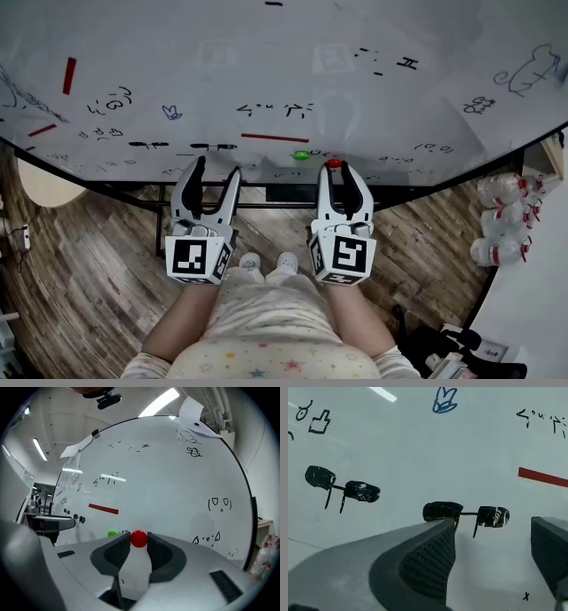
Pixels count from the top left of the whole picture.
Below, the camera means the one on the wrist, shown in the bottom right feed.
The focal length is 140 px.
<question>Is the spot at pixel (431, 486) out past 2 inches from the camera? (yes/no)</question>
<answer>Yes</answer>
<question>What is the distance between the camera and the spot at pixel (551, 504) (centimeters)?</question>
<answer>12.6 centimeters from the camera.</answer>
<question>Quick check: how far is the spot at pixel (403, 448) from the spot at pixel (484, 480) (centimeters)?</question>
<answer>Around 8.0 centimeters.</answer>
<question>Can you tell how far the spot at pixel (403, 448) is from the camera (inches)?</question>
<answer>Its depth is about 5.1 inches.</answer>
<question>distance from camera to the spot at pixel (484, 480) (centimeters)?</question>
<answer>Somewhere near 12.8 centimeters.</answer>
